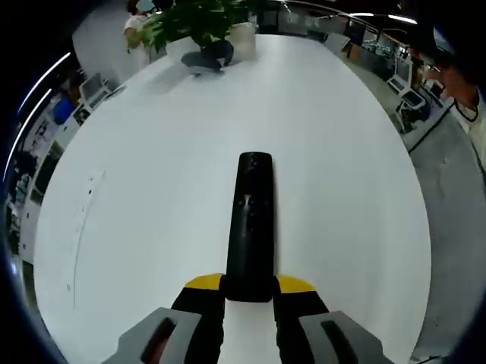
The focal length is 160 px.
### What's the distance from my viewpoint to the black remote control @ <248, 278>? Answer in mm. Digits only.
107

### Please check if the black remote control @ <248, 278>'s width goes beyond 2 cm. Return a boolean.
True

